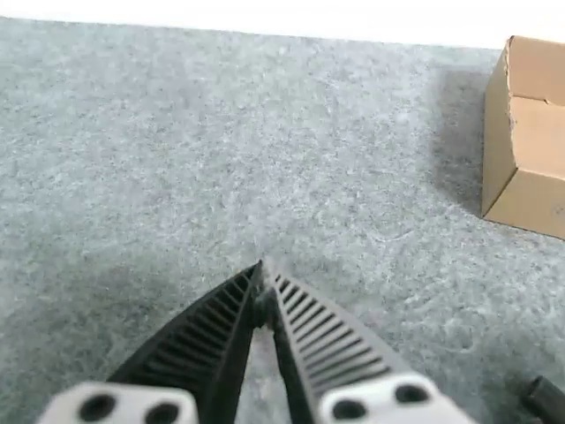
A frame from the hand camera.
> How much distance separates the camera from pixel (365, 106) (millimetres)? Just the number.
340
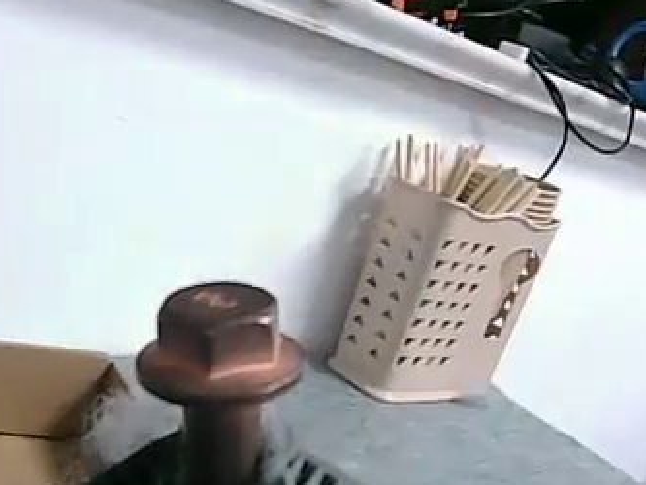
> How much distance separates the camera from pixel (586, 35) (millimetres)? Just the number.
1052
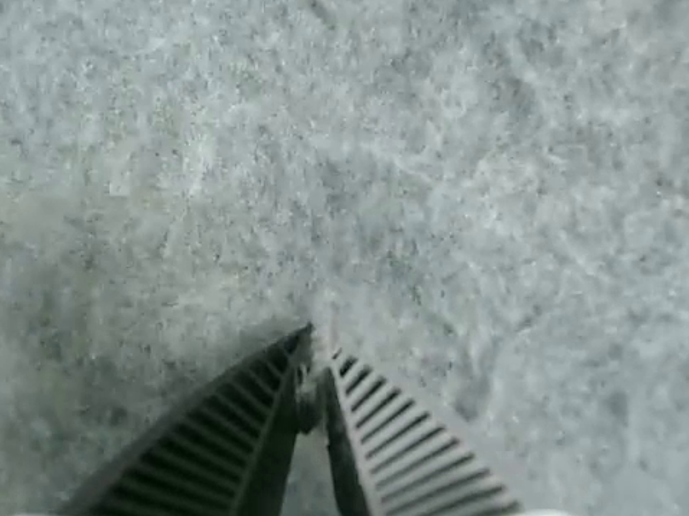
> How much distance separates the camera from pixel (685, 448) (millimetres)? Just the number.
116
